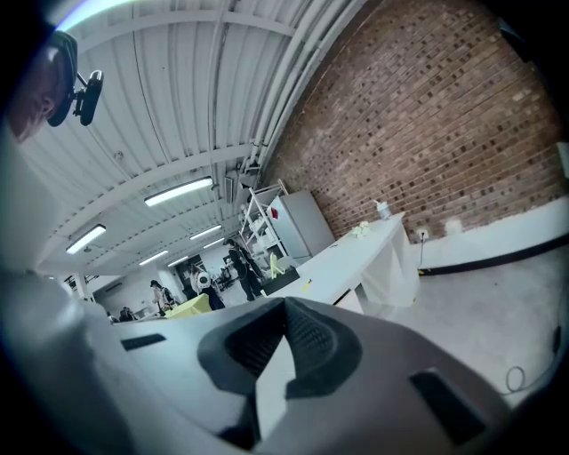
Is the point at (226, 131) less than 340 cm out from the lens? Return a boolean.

true

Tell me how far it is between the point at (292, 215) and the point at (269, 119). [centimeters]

Estimated: 143.7 cm.

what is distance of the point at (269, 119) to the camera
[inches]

62.9 in, roughly.

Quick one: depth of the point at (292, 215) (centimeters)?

168.1 cm from the camera.

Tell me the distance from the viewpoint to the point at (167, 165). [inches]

Estimated at 64.3 in.

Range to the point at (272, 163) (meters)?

Around 2.512 m.

